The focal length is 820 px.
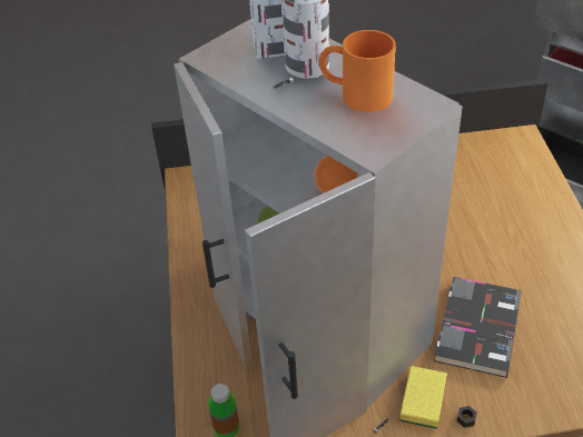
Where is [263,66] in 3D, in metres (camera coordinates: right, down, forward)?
(-0.044, -0.237, 1.277)

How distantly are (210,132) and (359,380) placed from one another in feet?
1.71

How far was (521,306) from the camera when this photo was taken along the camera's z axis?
5.425ft

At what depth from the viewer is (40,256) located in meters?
2.75

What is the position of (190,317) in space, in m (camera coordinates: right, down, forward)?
(-0.203, 0.200, 1.674)

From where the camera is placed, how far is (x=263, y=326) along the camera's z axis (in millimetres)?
1154

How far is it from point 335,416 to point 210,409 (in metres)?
0.22

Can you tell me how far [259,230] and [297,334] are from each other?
0.25 m

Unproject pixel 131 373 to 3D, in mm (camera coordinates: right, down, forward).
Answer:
(-461, 447, 2405)

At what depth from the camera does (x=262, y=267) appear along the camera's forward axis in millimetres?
1071

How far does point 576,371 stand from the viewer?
5.044ft

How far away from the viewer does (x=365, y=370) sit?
1399mm

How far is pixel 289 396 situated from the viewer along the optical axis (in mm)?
1311

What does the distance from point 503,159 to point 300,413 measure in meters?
0.91

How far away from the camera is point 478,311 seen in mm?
1623

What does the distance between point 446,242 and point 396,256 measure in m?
0.54

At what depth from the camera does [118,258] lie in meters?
2.73
